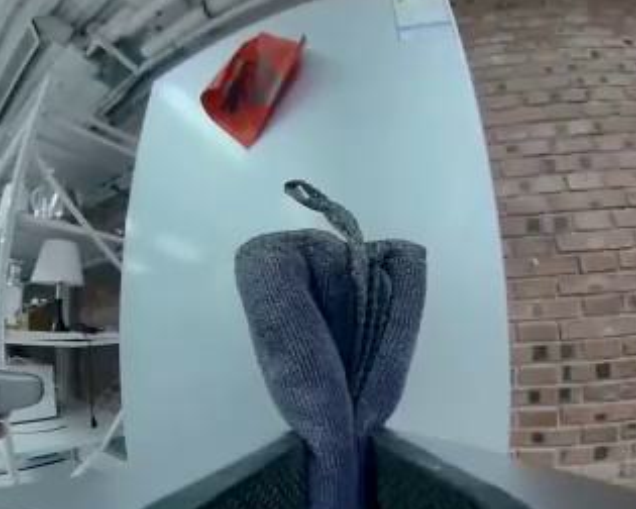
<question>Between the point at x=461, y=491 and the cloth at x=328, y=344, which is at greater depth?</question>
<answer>The cloth at x=328, y=344</answer>
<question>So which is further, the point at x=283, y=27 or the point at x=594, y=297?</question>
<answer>The point at x=594, y=297</answer>
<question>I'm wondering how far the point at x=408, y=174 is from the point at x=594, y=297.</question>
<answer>Approximately 74.2 centimeters</answer>
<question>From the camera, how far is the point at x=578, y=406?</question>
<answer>Approximately 57.9 centimeters</answer>
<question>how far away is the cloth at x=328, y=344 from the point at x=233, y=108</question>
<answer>Approximately 38.2 centimeters</answer>
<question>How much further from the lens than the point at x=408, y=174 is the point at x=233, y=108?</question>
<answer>Approximately 10.0 centimeters</answer>
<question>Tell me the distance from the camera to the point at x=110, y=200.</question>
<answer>Approximately 171.0 centimeters</answer>
